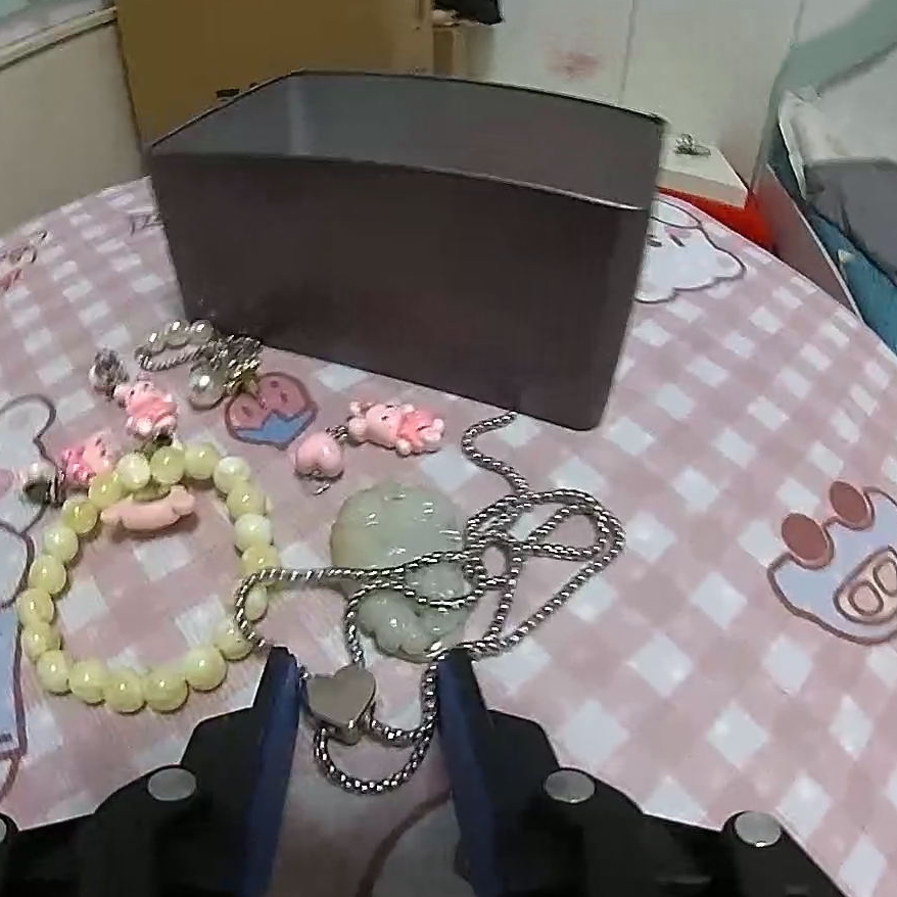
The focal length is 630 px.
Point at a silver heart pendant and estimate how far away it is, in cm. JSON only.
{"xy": [339, 701], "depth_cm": 12.3}
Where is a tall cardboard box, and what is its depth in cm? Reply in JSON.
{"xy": [208, 28], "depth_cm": 69.8}
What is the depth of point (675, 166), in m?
1.04
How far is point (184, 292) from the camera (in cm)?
19.4
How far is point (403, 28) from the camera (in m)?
0.72
